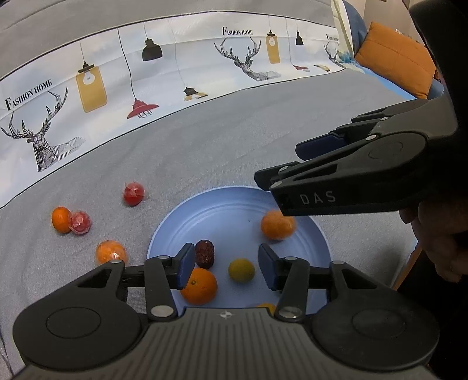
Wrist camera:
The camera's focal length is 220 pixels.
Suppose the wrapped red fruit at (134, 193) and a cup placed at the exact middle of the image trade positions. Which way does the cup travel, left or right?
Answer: left
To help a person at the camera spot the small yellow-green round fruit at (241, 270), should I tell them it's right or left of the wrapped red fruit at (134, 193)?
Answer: right
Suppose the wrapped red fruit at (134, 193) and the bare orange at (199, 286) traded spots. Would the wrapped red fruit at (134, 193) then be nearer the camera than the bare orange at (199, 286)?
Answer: yes
